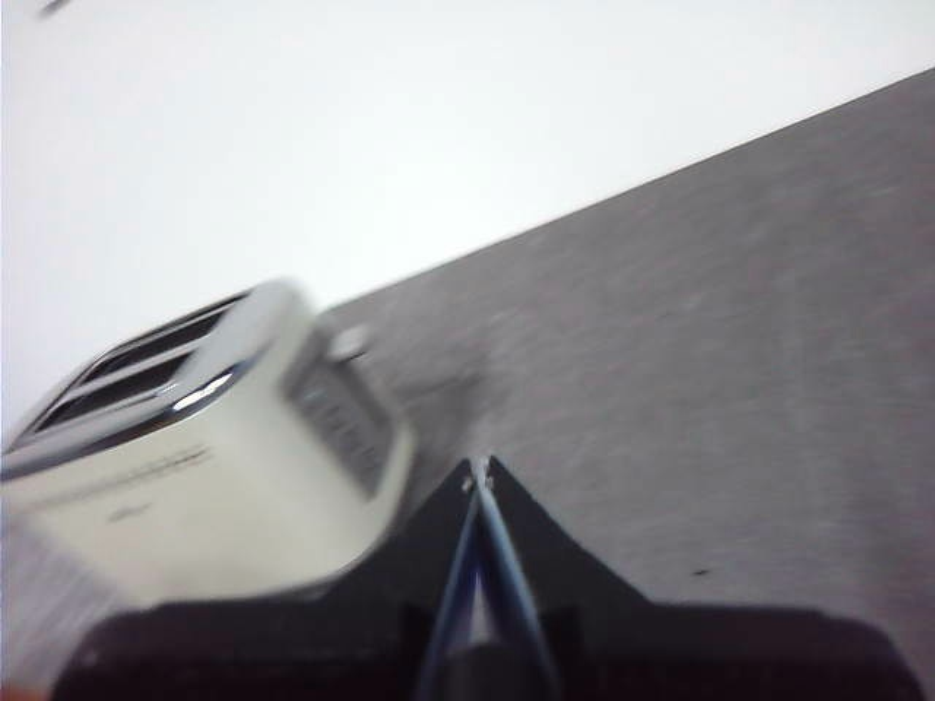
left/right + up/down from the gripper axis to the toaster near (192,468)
16.9 centimeters left, 13.4 centimeters down
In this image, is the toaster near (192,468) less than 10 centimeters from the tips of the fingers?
nope
